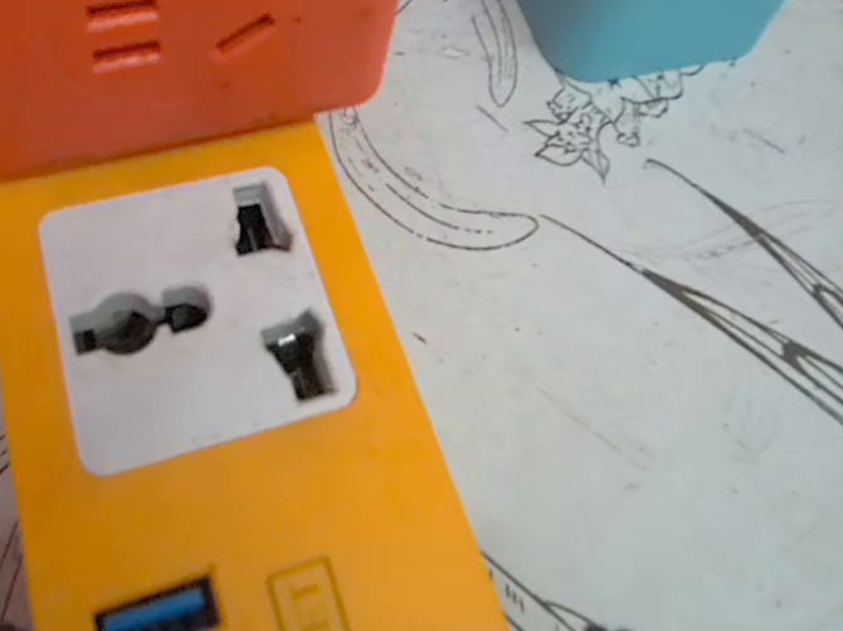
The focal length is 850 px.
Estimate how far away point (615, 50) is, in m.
0.158
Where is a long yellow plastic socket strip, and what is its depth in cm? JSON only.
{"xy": [268, 527], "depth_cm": 8.9}
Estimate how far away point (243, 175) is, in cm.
10.8
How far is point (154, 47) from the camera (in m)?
0.094
